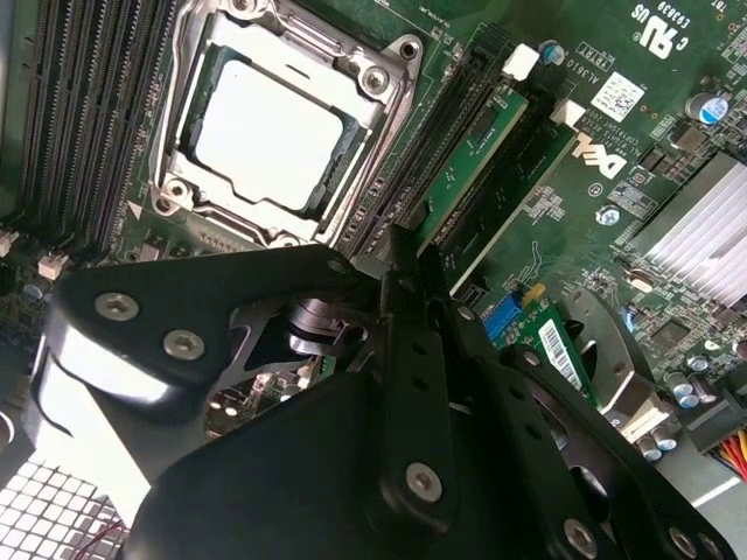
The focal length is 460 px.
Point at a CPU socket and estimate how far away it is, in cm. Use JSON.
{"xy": [284, 119], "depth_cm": 15.5}
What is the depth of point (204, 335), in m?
0.079
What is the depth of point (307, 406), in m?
0.078
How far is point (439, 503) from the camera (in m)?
0.063
